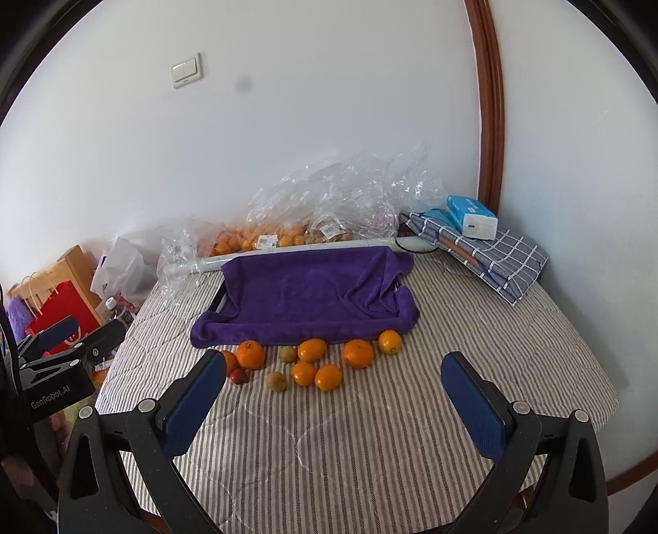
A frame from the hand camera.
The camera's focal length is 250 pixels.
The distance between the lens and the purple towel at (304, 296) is forty-six centimetres.
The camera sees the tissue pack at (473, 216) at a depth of forty-eight centimetres.
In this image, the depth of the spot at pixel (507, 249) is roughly forty-eight centimetres.
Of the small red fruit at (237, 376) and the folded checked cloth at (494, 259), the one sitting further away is the folded checked cloth.
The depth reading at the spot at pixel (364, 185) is fifty-five centimetres.
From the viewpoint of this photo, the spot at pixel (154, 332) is forty-two centimetres away.
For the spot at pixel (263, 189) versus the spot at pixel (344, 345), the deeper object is the spot at pixel (263, 189).
